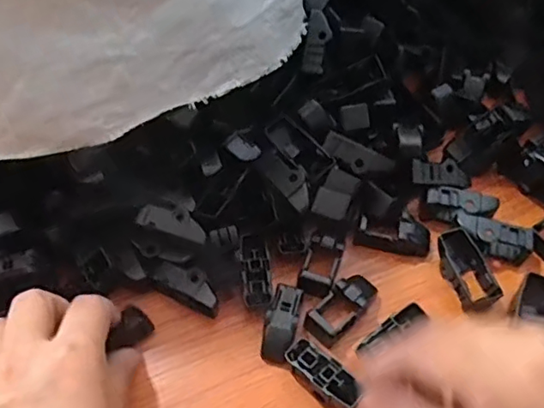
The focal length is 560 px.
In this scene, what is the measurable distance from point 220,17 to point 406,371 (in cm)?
20.2

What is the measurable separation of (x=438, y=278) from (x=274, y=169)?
0.414ft

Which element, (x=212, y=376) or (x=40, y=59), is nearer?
(x=40, y=59)

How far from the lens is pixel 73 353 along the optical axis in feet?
0.810

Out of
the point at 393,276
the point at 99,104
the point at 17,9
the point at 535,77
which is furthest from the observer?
the point at 535,77

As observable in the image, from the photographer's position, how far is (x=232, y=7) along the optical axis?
12.03 inches

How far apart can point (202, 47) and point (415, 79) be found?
0.199 meters

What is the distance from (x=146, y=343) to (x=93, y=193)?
0.097m

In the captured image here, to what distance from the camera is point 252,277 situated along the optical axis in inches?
13.21

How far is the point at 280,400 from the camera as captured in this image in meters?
0.307

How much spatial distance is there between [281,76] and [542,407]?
276 millimetres

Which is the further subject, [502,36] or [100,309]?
[502,36]

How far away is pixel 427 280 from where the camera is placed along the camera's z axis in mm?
357

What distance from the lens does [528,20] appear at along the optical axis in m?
0.466

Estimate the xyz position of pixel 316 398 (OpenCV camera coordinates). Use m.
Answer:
(0.024, 0.107, 0.307)

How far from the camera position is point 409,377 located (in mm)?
227

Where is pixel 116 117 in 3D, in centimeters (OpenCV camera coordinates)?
(-8.4, -4.7, 30.0)

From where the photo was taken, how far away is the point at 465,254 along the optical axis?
14.23 inches

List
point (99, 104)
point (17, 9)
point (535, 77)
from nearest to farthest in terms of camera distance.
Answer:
1. point (17, 9)
2. point (99, 104)
3. point (535, 77)

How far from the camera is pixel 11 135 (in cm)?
29.3

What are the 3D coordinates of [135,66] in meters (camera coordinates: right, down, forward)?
(-0.071, -0.072, 0.291)

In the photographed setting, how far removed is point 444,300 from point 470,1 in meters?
0.262
